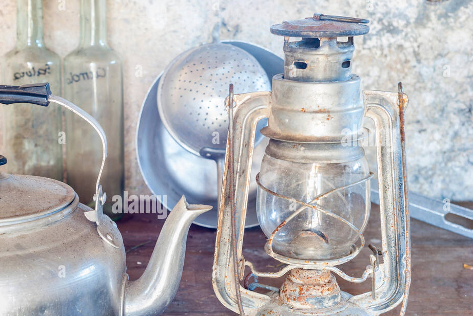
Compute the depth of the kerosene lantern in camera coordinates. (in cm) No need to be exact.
Somewhere near 78 cm.

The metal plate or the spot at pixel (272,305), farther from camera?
That's the metal plate.

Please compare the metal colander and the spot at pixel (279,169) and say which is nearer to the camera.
The spot at pixel (279,169) is closest.

